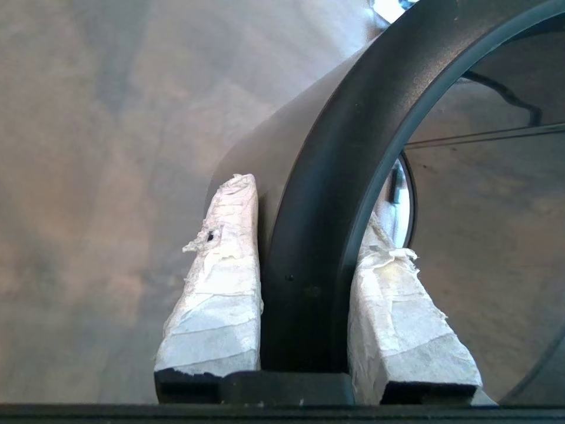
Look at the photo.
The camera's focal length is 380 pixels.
The estimated depth of the point at x=254, y=32 from the camera is 0.830m.
The estimated depth of the point at x=243, y=97 from the camera is 0.813m.
The estimated depth of the point at x=105, y=231 from the camera is 0.597m.
The estimated depth of the point at x=33, y=26 from the camera is 0.527m.
The estimated depth of the point at x=52, y=236 from the camera is 0.533m.
